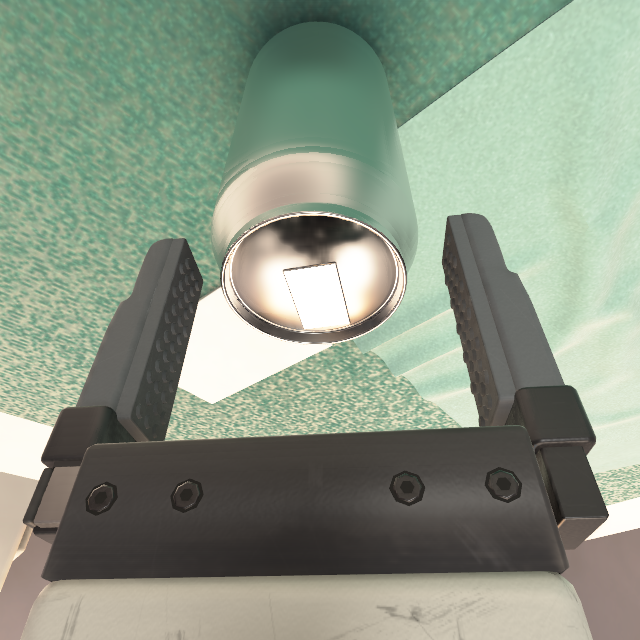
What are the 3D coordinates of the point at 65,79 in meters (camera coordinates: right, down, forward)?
(-0.108, -0.102, 0.196)

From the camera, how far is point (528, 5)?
17.5 cm

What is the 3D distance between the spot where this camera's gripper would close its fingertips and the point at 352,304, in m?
0.018

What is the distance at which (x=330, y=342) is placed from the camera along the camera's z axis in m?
0.137

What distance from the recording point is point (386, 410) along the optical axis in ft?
1.326

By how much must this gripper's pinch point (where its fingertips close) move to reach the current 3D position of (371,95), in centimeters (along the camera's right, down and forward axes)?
(1.7, -4.9, 1.2)

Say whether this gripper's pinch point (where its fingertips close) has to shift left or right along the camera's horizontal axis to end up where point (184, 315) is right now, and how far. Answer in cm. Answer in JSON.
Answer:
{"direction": "left", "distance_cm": 3.4}

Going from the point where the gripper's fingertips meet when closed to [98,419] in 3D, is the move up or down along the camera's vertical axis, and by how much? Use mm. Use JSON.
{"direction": "down", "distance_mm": 38}

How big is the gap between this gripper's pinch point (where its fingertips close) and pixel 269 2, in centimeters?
11.2

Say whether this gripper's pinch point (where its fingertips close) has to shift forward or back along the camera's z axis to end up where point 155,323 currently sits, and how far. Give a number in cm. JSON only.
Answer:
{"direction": "back", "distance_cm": 2.4}

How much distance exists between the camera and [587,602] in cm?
177.0

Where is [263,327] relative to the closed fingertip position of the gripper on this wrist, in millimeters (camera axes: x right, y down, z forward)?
(-15, 22, 5)

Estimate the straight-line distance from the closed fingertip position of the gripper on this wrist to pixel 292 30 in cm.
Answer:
9.2

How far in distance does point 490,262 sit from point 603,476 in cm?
52.3

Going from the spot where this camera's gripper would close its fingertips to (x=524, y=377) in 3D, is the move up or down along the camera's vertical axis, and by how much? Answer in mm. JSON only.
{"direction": "down", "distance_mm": 30}

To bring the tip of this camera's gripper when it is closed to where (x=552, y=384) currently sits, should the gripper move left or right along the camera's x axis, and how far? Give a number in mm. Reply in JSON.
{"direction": "right", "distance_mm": 43}

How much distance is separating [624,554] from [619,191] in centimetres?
203.8

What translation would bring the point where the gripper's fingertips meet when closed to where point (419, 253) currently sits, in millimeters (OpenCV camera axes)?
(58, -19, 139)

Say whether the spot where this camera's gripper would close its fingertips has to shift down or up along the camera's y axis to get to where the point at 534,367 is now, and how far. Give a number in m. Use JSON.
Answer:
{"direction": "down", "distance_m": 0.028}

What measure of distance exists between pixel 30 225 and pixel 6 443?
31.2 cm
